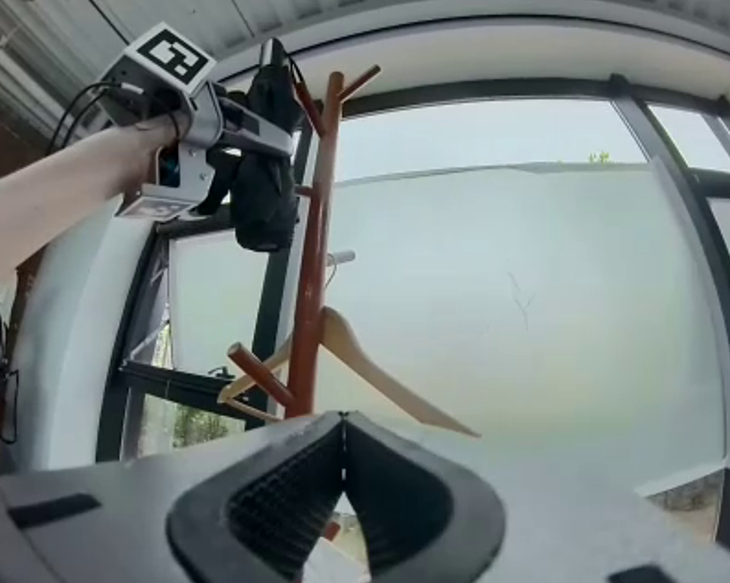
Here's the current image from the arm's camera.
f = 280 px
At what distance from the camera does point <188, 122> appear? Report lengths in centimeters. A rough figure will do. The depth of point <188, 122> is 16 cm.
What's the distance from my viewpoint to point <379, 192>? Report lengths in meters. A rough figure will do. The camera sees point <379, 192> at a depth of 1.09 m.
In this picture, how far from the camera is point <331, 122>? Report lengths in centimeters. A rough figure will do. Relative to the camera, point <331, 122> sits at a depth of 40 cm.
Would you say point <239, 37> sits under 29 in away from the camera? no
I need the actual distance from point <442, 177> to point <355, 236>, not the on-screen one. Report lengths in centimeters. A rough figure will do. The segment joining point <442, 177> and point <355, 236> has a length of 42 cm.
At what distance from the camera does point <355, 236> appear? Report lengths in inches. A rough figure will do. Point <355, 236> appears at a camera distance of 42 in.
